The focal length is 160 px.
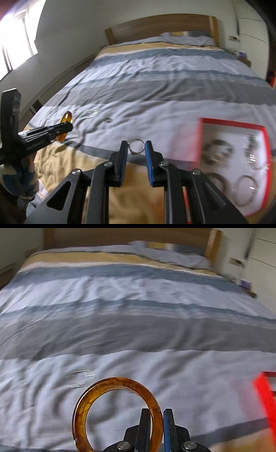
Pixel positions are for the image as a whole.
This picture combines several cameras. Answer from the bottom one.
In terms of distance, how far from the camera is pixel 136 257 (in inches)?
46.16

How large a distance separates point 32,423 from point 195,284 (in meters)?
0.888

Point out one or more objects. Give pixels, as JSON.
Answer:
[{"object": "amber bangle", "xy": [117, 416]}]

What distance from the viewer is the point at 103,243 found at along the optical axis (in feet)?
4.564

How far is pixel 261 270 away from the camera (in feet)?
4.477

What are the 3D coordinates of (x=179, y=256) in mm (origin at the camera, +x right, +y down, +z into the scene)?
(346, -775, 1319)

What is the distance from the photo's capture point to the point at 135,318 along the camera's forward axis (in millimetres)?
422

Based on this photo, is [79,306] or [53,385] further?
[79,306]

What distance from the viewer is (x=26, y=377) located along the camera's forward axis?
24.1cm

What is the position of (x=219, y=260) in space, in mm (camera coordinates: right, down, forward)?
(913, -1003, 1625)

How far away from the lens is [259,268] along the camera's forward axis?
1.385m

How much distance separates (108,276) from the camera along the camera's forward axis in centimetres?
78.7

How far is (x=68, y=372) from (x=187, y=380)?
0.208 metres

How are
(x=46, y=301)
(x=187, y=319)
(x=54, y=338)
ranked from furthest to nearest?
1. (x=46, y=301)
2. (x=187, y=319)
3. (x=54, y=338)

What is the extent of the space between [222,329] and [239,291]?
728mm

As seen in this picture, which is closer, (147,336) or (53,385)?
(53,385)

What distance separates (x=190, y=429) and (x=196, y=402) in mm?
50

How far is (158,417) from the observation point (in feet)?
0.332
